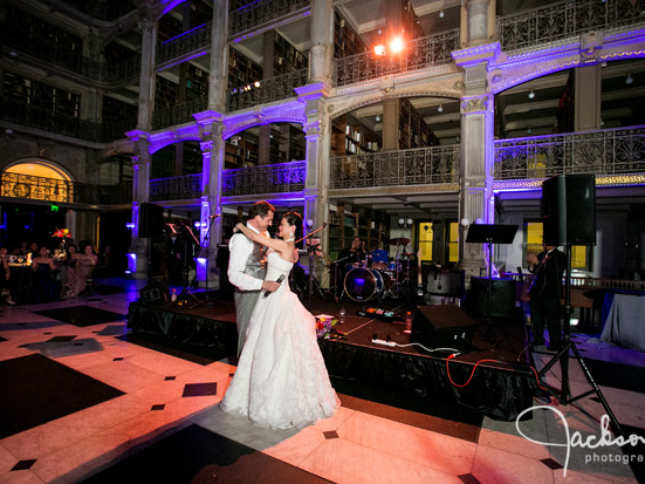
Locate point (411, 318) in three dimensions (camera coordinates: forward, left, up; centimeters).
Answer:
(497, -134, -115)

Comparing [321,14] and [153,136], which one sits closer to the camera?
[321,14]

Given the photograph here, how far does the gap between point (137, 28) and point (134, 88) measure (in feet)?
8.13

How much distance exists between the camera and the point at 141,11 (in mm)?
13237

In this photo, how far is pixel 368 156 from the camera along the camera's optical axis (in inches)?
366

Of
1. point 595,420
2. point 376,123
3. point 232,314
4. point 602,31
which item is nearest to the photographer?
point 595,420

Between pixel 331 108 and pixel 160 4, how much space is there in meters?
9.44

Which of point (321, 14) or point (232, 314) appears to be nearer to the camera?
point (232, 314)

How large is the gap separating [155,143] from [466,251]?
1263cm

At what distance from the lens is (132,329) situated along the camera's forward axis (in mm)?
5900

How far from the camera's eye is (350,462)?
7.71 ft

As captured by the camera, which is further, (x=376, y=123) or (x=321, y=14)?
(x=376, y=123)

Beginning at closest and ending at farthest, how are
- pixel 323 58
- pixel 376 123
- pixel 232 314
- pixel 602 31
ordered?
pixel 232 314 → pixel 602 31 → pixel 323 58 → pixel 376 123

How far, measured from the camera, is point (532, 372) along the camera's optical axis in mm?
3061

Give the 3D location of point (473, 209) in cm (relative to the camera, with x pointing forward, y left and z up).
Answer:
(738, -338, 73)

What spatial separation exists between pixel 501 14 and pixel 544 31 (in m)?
2.20

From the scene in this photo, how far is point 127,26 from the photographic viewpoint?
581 inches

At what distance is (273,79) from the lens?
10651mm

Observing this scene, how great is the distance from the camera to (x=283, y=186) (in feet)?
34.1

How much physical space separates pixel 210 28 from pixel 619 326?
14.5 meters

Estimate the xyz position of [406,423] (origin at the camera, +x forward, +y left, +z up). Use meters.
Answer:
(2.95, -0.75, -1.63)

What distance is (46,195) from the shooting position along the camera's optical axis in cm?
1394

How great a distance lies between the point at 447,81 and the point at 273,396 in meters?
8.22
